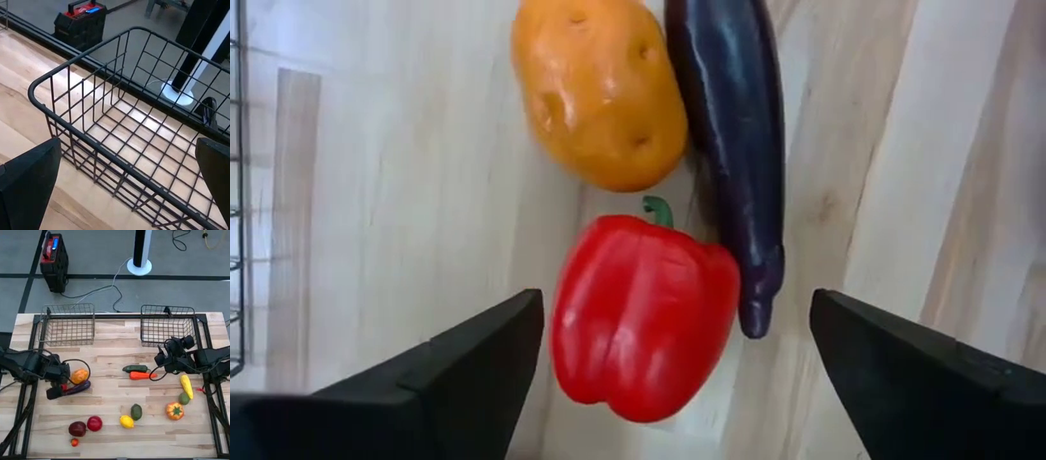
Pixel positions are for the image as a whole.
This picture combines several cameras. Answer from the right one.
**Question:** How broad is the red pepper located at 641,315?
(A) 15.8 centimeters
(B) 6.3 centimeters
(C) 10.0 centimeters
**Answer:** B

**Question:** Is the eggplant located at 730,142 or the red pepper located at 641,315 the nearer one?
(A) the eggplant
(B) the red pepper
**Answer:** B

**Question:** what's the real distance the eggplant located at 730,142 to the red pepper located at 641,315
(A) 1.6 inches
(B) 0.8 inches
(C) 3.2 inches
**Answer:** C

